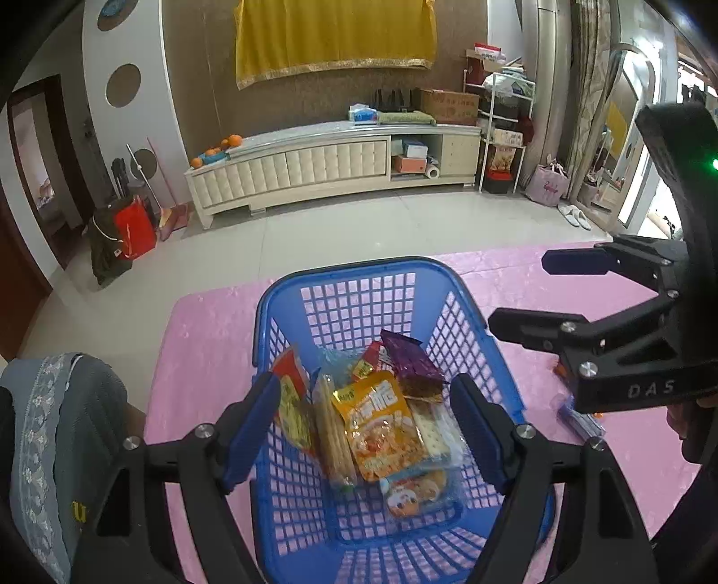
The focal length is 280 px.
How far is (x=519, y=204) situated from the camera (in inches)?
58.91

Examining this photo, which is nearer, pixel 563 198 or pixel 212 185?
pixel 212 185

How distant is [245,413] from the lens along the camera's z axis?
8.4 centimetres

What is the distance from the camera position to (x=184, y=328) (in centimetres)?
36.9

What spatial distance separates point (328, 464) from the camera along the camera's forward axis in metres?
0.204

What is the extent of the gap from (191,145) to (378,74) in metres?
1.255

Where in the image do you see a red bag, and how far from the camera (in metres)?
[134, 229], 1.178 metres

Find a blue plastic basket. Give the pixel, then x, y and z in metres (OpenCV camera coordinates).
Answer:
[346,269], at (-0.016, -0.031, 0.250)

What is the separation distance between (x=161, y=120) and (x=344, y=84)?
116.7cm

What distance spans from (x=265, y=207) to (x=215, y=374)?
1.320m

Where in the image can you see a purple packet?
(410,359)

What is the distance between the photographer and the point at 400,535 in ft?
0.610

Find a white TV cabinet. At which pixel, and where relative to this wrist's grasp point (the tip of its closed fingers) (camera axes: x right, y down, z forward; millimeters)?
[336, 166], offset (-143, -768, 1215)

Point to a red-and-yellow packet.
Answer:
(291,395)

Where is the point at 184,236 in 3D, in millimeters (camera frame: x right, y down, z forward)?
(-1084, -408, 1380)

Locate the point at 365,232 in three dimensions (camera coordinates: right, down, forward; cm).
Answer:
(1.1, -33.8, 127.7)

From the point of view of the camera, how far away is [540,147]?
1.318m

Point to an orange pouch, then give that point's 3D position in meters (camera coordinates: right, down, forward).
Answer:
[381, 426], at (0.015, 0.108, 0.223)

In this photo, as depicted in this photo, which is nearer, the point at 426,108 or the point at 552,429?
the point at 552,429

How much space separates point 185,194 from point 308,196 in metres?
0.920

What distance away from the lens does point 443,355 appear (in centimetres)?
25.8

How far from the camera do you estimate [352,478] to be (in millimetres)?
196

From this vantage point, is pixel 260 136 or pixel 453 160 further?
pixel 453 160
